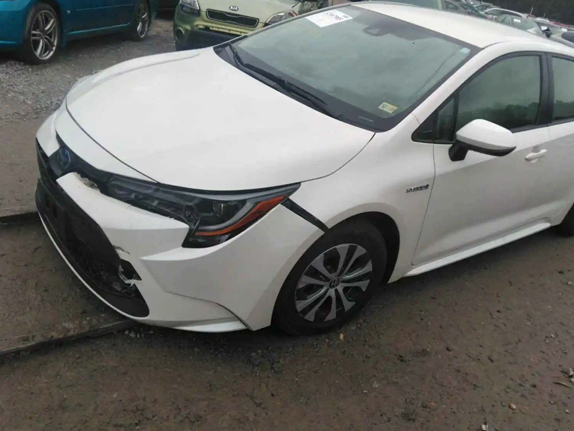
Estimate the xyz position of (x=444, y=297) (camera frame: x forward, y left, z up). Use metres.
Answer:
(3.60, -1.04, -0.54)

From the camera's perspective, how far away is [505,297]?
3.75 metres

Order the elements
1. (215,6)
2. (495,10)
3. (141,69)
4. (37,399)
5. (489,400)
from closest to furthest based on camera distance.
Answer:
(37,399)
(489,400)
(141,69)
(215,6)
(495,10)

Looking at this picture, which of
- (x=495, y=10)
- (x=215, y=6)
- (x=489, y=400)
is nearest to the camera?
(x=489, y=400)

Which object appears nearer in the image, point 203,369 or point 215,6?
point 203,369

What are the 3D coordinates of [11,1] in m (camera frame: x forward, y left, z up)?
(5.78, 2.84, 2.21)

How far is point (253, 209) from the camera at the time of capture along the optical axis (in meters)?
2.35

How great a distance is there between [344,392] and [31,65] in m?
5.53

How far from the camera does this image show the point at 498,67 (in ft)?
10.4

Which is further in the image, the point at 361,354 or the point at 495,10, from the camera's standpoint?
the point at 495,10

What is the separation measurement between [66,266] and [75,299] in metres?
0.30

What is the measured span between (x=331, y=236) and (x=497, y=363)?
1349 mm

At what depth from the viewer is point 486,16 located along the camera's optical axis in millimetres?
20445

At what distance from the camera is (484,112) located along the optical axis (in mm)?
3121

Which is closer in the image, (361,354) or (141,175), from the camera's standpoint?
(141,175)

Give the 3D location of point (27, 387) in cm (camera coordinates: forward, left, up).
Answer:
(239, 108, -72)

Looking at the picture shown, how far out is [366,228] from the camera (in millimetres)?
2730

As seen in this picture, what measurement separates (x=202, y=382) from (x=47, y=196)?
3.87 ft

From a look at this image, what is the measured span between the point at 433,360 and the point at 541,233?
237 cm

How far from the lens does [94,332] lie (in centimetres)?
268

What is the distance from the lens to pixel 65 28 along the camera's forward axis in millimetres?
6733

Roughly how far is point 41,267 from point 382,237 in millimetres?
1839

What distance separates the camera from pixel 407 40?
333cm
